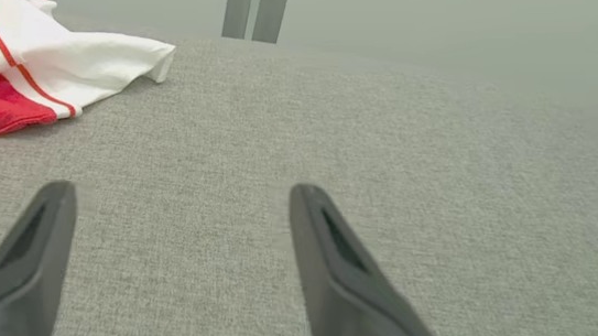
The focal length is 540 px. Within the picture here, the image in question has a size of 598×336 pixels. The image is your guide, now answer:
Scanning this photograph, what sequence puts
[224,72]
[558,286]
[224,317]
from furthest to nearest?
[224,72], [558,286], [224,317]

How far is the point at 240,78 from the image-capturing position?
14.95 inches

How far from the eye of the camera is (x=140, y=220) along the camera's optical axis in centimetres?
23.8

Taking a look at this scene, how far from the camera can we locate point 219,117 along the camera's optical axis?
12.83 inches

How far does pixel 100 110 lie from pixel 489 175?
22.9cm

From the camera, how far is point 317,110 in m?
0.362

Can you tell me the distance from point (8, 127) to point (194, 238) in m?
0.118

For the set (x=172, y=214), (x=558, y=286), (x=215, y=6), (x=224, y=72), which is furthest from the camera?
(x=215, y=6)

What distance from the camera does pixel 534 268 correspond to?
283 millimetres

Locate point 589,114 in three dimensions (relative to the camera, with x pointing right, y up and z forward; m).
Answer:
(0.219, 0.042, 0.474)

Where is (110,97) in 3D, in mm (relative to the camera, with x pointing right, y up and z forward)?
(-115, 44, 316)

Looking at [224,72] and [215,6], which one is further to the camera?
[215,6]

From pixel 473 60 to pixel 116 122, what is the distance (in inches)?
25.67

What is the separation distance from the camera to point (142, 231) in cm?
23.3

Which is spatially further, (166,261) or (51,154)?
(51,154)

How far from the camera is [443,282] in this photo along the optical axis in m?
0.259

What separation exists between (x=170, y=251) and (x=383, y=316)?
0.163m

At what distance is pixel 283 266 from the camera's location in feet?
0.790

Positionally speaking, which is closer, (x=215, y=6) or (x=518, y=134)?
(x=518, y=134)

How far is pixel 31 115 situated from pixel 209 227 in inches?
4.47

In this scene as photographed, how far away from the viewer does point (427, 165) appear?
0.336 m

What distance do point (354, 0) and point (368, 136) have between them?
46.2 centimetres

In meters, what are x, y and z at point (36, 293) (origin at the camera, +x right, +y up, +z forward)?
(-0.038, -0.019, 0.073)
